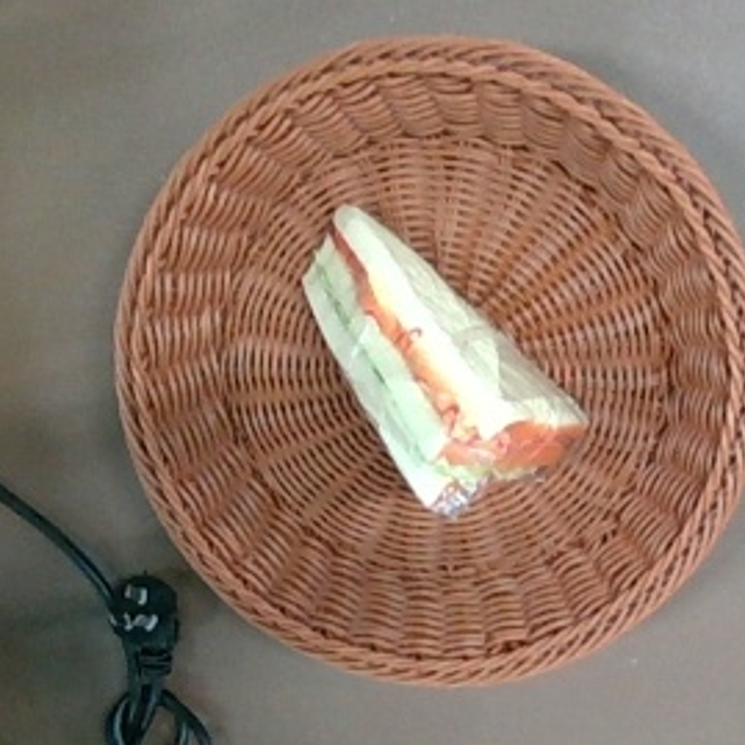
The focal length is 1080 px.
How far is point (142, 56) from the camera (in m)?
0.506
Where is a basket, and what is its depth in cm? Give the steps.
Position in the image: (236, 513)
Endpoints: (440, 40), (440, 685)
Size in pixels = 685 - 40 = 645 px
True size ≈ 29.0 cm
Distance from the camera = focal length · true size / size in pixels = 1080 · 29.0 / 645 = 48.6 cm
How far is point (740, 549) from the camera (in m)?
0.546
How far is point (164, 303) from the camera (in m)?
0.493
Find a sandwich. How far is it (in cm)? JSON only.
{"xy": [436, 364], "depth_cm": 42.7}
